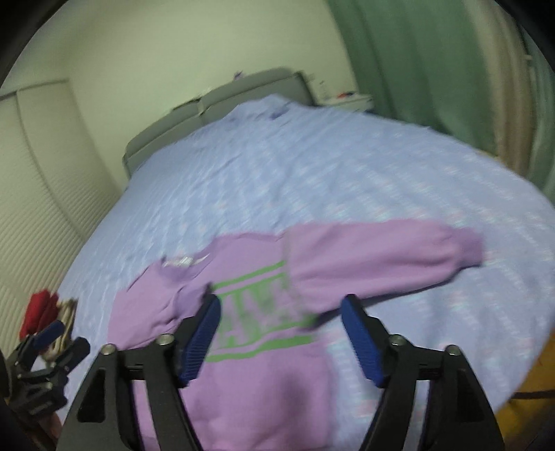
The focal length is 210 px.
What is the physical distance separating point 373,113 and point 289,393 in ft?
7.23

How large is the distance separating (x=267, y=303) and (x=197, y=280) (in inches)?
5.38

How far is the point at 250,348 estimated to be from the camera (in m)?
0.22

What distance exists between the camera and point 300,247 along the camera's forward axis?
0.29 meters

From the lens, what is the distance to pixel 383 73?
1170mm

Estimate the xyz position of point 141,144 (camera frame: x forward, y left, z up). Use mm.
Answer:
(1565, 1310, 890)

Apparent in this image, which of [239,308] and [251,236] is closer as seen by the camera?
[239,308]

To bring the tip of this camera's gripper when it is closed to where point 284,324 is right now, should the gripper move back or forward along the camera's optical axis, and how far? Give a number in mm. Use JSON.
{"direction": "forward", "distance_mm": 89}

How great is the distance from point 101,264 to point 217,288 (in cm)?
52.0

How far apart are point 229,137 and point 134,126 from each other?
1512 millimetres

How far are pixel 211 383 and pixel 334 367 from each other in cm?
13.7

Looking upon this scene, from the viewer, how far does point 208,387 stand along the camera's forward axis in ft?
0.62

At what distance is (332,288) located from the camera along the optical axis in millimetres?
227

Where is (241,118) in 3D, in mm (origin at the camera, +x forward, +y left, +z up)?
(1231, 257, 792)

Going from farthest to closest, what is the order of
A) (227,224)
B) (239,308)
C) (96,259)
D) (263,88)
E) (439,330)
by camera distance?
1. (263,88)
2. (96,259)
3. (227,224)
4. (239,308)
5. (439,330)

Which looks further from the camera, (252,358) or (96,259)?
(96,259)

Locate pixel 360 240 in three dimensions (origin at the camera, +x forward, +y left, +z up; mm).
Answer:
(278, -109, -2)

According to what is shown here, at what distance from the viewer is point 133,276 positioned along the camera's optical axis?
0.39m

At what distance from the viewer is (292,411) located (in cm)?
15.5

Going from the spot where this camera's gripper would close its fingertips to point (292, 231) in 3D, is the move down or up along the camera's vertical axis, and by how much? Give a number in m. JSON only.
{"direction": "up", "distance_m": 0.047}

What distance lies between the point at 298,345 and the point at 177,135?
1.92 metres

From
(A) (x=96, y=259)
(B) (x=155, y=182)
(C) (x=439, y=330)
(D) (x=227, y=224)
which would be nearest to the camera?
(C) (x=439, y=330)

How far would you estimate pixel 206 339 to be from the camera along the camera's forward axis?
0.285 feet

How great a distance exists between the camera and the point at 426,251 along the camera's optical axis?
0.21 m

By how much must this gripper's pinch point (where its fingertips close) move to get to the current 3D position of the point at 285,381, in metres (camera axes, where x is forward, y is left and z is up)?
(0.048, -0.004, -0.103)

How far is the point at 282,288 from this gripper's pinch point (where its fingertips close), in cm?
12.9

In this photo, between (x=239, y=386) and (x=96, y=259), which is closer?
(x=239, y=386)
